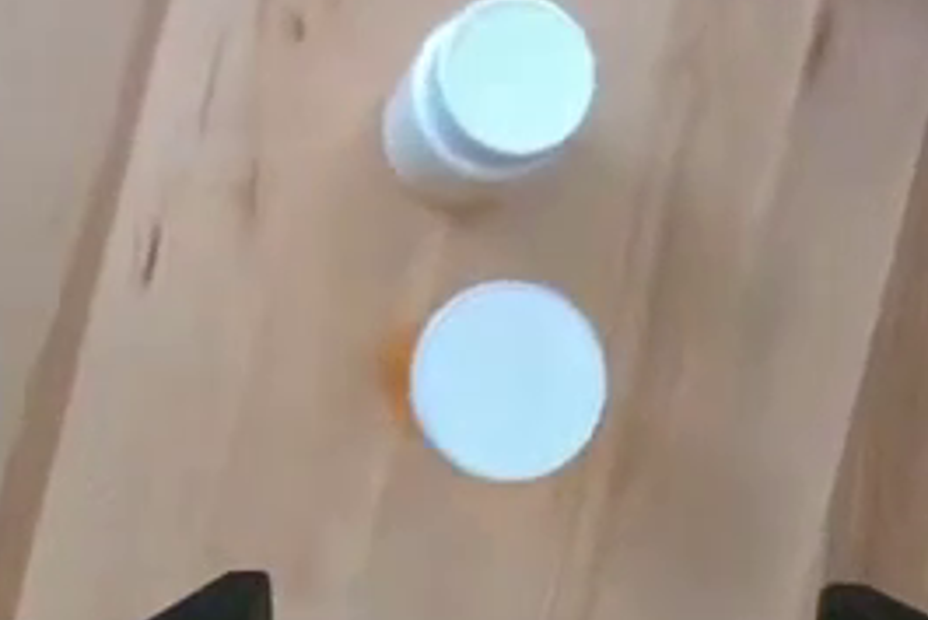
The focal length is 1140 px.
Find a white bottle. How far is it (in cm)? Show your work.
Location: (488, 106)
Edges: (427, 38), (551, 162)
Apparent size = √((551 − 427)² + (162 − 38)²) = 175 px
Physical size ≈ 3.8 cm
Distance from the camera = focal length × physical size ÷ apparent size = 1140 × 3.8 ÷ 175 = 24.8 cm
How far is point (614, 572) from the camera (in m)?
0.332
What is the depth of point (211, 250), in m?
0.304
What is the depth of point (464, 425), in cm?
25.3
